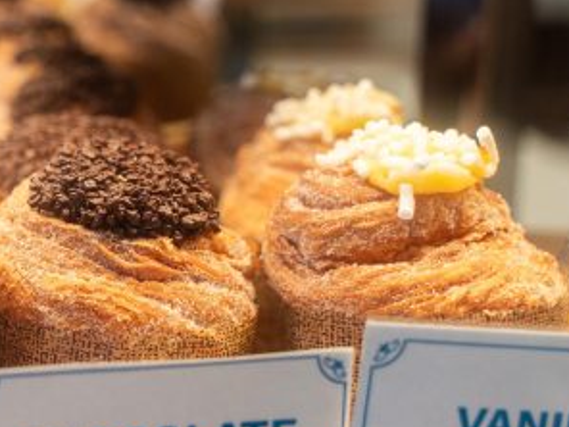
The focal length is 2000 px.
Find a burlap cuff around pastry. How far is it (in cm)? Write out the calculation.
Pixel: (354, 327)
Opposite edges: (285, 327), (566, 316)
Size in pixels = √((566 - 285)² + (327 - 316)²) = 281 px
True size ≈ 7.8 cm
Distance from the camera = focal length × true size / size in pixels = 2000 × 7.8 / 281 = 55.5 cm
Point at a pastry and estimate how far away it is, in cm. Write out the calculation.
Pixel: (404, 241)
Opposite edges: (270, 233), (554, 260)
Size in pixels = √((554 - 270)² + (260 - 233)²) = 285 px
True size ≈ 7.9 cm
Distance from the camera = focal length × true size / size in pixels = 2000 × 7.9 / 285 = 55.4 cm
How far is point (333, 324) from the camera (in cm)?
55.2
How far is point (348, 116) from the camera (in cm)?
64.3
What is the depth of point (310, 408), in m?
0.490
